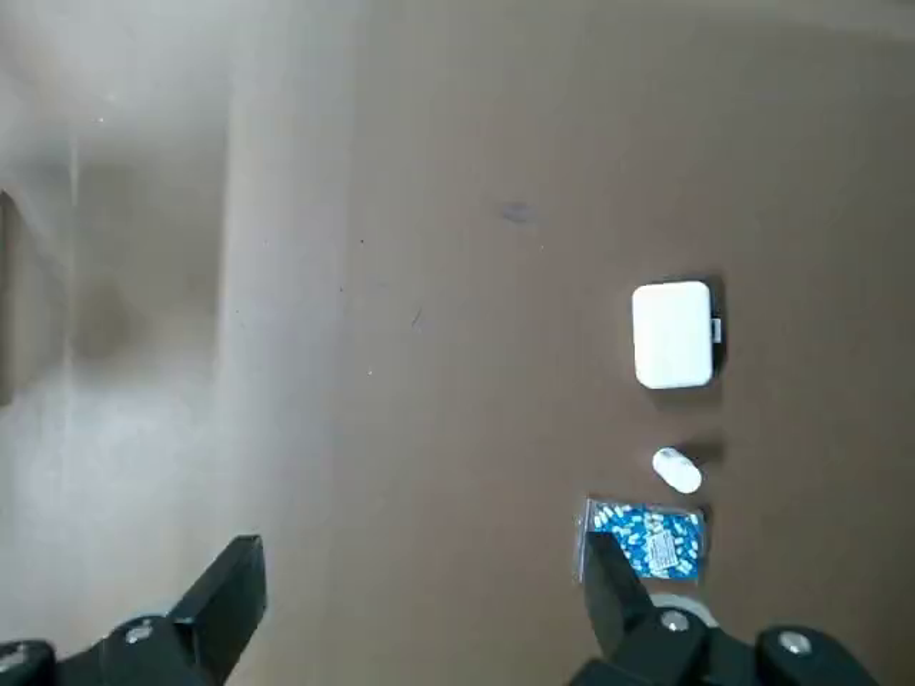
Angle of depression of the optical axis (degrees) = 84
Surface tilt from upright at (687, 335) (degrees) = 82
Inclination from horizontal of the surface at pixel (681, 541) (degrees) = 5
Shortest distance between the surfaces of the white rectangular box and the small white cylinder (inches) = 3
